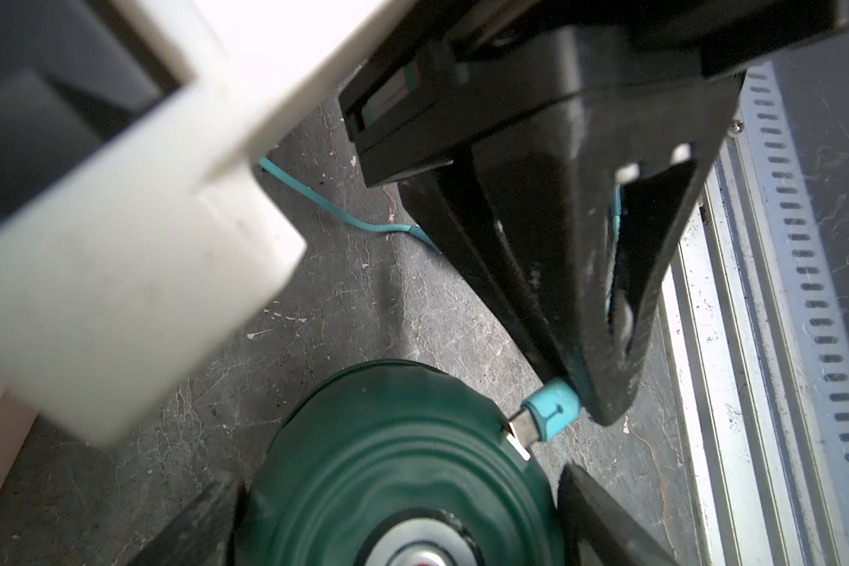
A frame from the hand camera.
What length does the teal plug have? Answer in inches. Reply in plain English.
About 0.8 inches, I think.

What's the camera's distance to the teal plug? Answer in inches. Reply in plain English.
3.6 inches or so.

